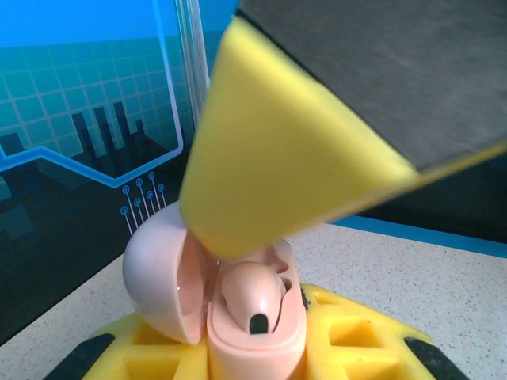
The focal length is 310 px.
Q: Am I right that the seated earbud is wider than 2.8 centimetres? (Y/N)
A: N
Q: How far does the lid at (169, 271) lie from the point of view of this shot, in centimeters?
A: 5.3
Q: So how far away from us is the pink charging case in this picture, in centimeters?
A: 5.9
